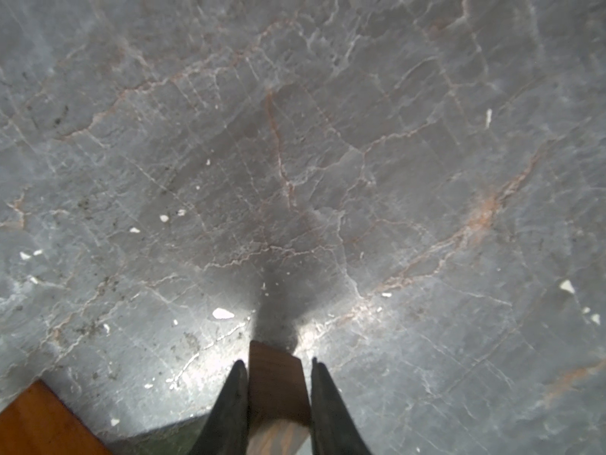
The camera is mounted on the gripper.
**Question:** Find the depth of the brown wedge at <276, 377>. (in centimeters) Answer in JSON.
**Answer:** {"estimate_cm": 9.9}

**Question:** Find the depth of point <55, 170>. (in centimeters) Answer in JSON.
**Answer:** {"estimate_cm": 9.3}

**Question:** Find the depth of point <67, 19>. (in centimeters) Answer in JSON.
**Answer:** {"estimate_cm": 8.4}

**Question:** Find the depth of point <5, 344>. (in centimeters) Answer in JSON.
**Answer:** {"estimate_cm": 10.5}

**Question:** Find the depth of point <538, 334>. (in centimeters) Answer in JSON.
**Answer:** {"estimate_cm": 13.4}

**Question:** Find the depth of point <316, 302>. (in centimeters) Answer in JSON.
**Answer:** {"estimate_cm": 11.7}

